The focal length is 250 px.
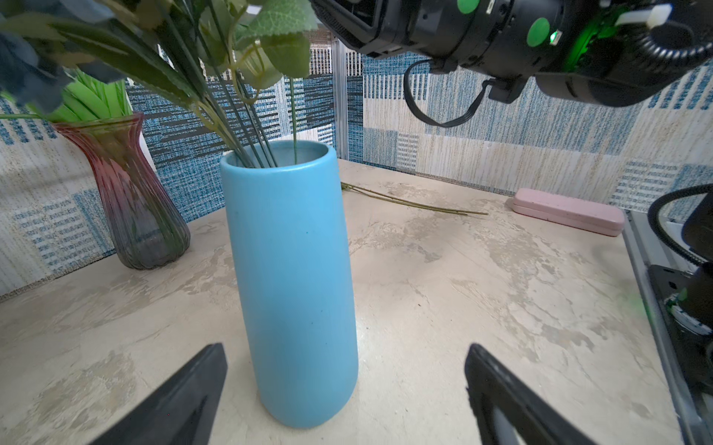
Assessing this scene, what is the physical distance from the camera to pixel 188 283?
0.380m

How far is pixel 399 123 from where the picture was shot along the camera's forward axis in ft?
2.496

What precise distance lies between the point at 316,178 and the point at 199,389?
99 mm

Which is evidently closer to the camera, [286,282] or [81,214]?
[286,282]

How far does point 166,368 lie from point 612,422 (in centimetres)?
42.8

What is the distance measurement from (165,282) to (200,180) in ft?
0.885

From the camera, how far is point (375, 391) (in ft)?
0.799

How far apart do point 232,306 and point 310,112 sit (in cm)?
61.1

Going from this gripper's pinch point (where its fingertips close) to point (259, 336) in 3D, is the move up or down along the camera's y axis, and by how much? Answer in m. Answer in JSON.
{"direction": "down", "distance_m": 0.030}

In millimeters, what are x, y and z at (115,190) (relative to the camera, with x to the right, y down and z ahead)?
(-325, -33, 358)

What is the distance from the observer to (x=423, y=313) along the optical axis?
317 mm

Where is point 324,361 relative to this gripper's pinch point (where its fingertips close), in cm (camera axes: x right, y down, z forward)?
(-1.3, 5.3, 9.5)

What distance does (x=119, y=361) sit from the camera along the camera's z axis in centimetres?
27.9

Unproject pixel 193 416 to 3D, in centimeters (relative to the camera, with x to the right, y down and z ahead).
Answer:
(-4.6, 5.8, 7.7)

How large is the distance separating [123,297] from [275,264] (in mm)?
359

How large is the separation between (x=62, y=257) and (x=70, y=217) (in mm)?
67

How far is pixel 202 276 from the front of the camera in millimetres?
393

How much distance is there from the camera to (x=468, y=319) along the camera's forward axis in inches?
12.12

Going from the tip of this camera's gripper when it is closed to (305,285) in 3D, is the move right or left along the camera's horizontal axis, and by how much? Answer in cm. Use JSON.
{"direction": "left", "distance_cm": 2.3}

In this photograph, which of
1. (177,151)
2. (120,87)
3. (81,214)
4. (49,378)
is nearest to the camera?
(49,378)

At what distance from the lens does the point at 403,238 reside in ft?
1.512

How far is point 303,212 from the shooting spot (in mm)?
141

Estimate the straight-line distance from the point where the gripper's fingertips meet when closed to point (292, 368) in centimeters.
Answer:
11.1

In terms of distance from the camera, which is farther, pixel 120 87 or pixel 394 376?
pixel 120 87

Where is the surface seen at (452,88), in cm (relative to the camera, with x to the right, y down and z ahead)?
(27.9, -30.2, 63.3)

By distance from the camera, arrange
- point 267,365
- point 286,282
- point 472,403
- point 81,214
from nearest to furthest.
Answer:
point 472,403, point 286,282, point 267,365, point 81,214
